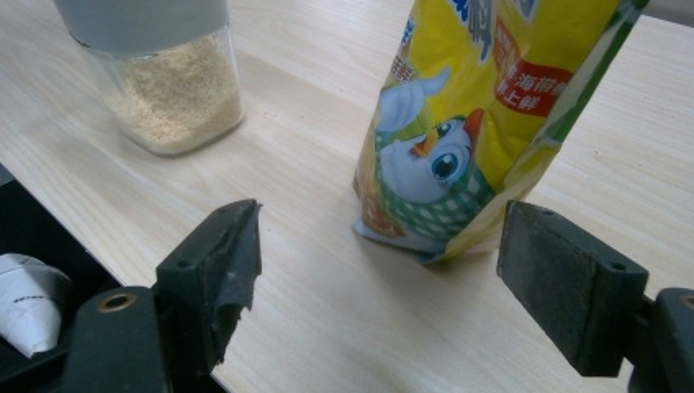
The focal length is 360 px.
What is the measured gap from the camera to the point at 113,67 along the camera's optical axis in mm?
176

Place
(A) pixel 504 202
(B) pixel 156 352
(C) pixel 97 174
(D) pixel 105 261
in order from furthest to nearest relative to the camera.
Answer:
(C) pixel 97 174 → (D) pixel 105 261 → (A) pixel 504 202 → (B) pixel 156 352

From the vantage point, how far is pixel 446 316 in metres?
0.160

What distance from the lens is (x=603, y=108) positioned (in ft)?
0.914

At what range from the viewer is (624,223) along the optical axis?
203 millimetres

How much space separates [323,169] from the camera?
221 mm

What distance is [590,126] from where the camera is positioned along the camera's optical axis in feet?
0.862

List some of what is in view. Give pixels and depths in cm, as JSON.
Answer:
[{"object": "jar", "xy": [172, 90], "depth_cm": 19.5}, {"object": "pouch", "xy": [467, 123], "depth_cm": 11.2}]

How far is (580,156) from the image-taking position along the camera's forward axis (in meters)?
0.240

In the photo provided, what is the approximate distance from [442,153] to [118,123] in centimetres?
20.2

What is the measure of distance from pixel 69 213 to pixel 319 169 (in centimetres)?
13.9

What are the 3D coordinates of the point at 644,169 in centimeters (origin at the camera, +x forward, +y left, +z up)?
(23.4, -19.7, 1.8)

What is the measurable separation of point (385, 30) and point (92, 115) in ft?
0.878

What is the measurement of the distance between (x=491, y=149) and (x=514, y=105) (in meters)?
0.016

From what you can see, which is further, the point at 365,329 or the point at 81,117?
the point at 81,117

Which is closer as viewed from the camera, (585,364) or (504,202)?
(585,364)

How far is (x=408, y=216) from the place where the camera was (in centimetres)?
14.3

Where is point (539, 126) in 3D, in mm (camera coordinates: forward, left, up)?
(85, -46, 17)
